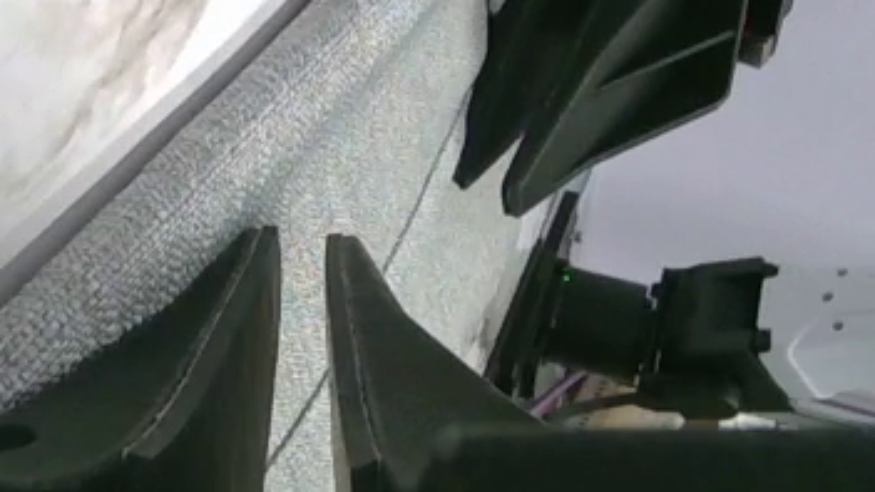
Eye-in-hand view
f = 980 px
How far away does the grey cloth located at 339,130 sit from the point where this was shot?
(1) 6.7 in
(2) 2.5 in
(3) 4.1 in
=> (1) 6.7 in
